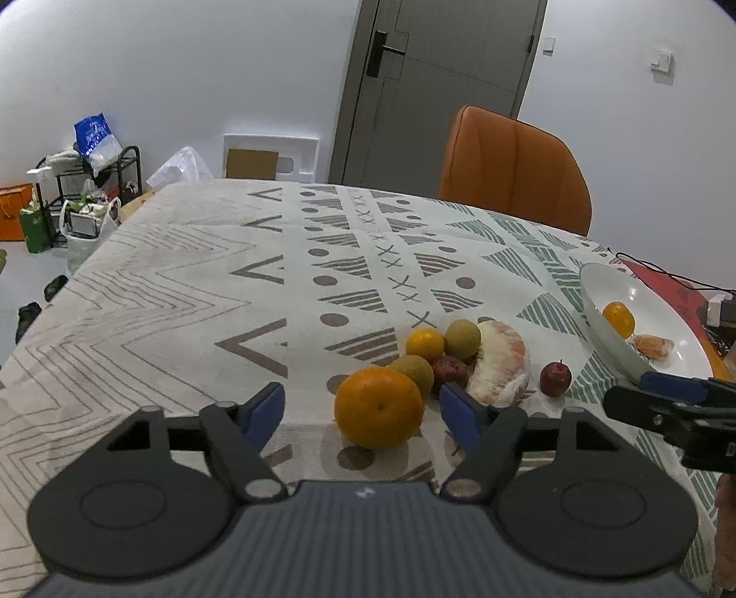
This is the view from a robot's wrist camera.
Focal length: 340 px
Q: For my lab report, what is the width of the orange at (379, 405)?
1. 4.3 cm 2. 2.2 cm
A: 1
Q: Quick one: depth of the white plate?
1. 32.6 cm 2. 16.4 cm 3. 64.9 cm 4. 8.2 cm
A: 1
Q: which one closer to camera, the orange at (379, 405) or the green fruit at (463, 335)?
1. the orange 2. the green fruit
A: 1
